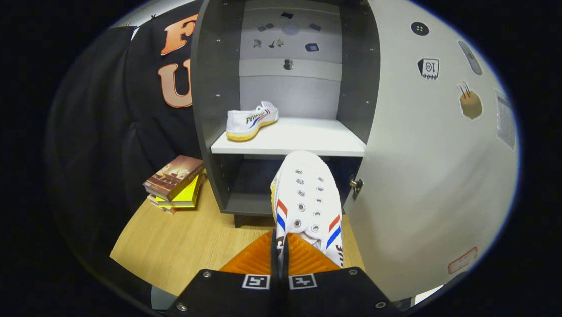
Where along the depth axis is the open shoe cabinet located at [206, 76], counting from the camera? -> 25 centimeters from the camera.
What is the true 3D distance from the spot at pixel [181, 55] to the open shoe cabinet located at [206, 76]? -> Somewhere around 55 centimeters.
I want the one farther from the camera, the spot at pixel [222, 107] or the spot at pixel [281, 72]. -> That would be the spot at pixel [281, 72].
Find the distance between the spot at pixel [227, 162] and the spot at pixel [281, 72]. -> Approximately 36 centimeters.
